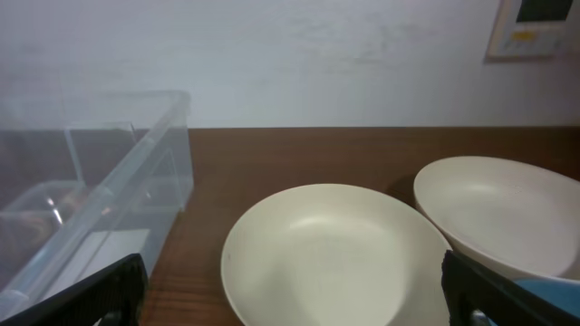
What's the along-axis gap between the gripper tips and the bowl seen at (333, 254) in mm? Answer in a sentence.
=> Measured along the approach axis, the fingertips are short of the bowl seen at (333, 254) by 177 mm.
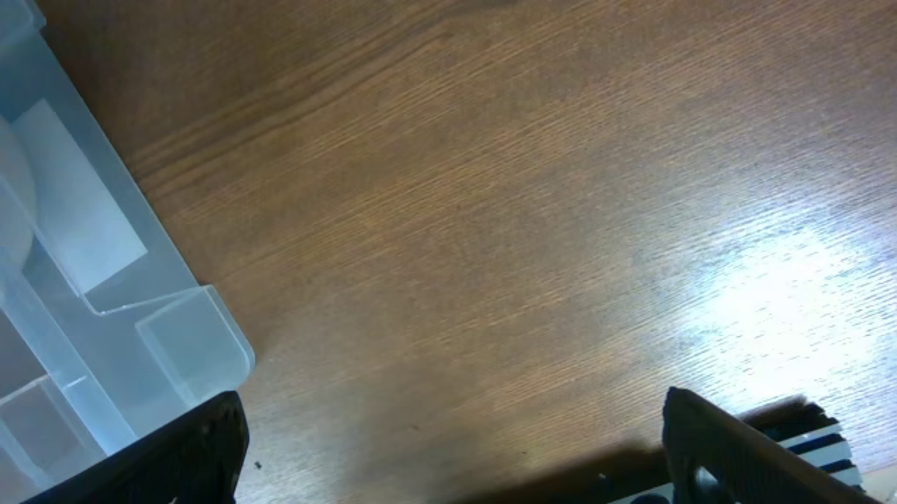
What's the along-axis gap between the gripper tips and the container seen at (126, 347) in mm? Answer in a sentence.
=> Measured along the approach axis, the fingertips are short of the container seen at (126, 347) by 211 mm.
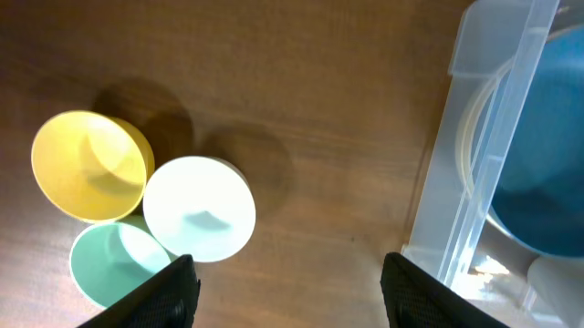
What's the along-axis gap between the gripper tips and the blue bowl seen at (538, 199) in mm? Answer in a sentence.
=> Measured along the approach axis, the fingertips are short of the blue bowl seen at (538, 199) by 194 mm.
